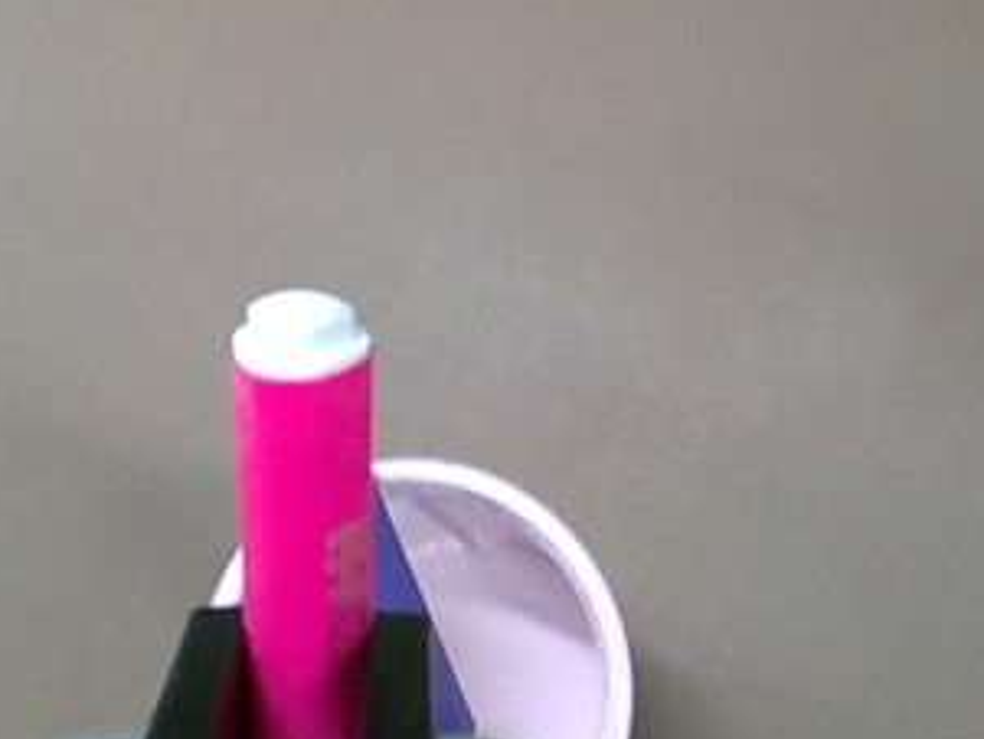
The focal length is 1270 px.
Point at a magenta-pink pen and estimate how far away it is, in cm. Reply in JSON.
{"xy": [302, 351], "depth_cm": 12.9}
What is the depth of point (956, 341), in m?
0.353
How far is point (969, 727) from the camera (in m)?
0.320
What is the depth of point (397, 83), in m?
0.416
